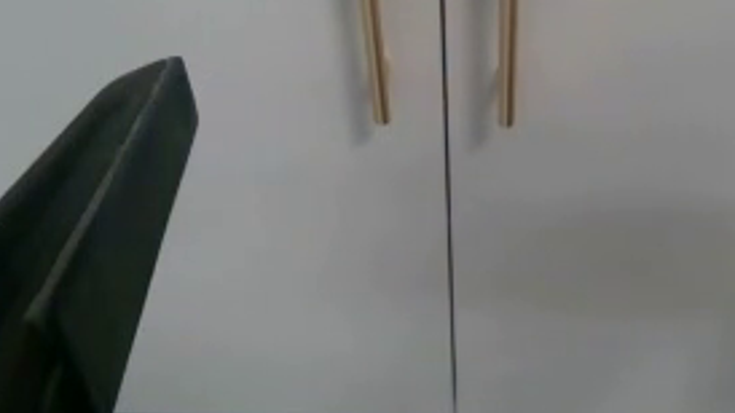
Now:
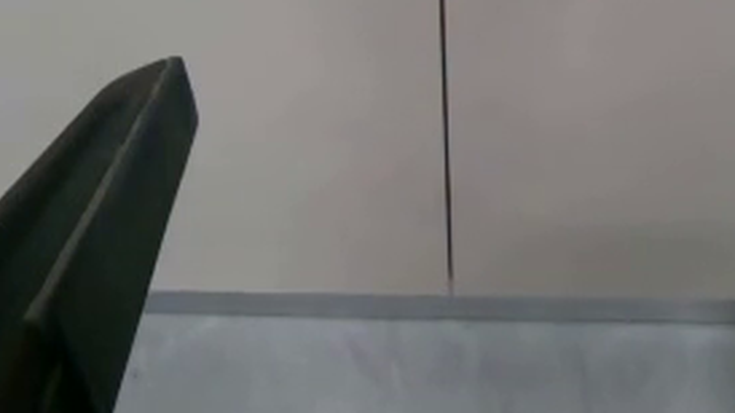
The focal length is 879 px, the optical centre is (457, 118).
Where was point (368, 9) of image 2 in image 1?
[391, 232]
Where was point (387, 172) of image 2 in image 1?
[404, 336]
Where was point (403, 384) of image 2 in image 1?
out of view
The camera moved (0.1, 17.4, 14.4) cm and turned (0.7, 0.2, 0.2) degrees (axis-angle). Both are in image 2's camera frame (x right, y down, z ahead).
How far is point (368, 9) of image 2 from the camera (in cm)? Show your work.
Same point in image 1: (391, 232)
Lens distortion: small
Corrected for the turn = (391, 232) rotated by (-0.7, -0.2, -0.2) degrees = (388, 243)
Disparity in y = 243 − 9 = 234 px
Pixels from centre = 243 − 118 = 125 px
Depth = (focal length × move down − pixels from centre × move ahead) / disparity = (879 × 17.4 − 125 × 14.4) / 234 = (15294.6 − 1800) / 234 = 13494.6 / 234 = 57.7 cm
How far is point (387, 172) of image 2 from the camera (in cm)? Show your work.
Same point in image 1: (404, 336)
Lens distortion: small
Corrected for the turn = (404, 336) rotated by (-0.7, -0.2, -0.2) degrees = (402, 348)
Disparity in y = 348 − 172 = 176 px
Pixels from centre = 348 − 118 = 230 px
Depth = (focal length × move down − pixels from centre × move ahead) / disparity = (879 × 17.4 − 230 × 14.4) / 176 = (15294.6 − 3312) / 176 = 11982.6 / 176 = 68.1 cm
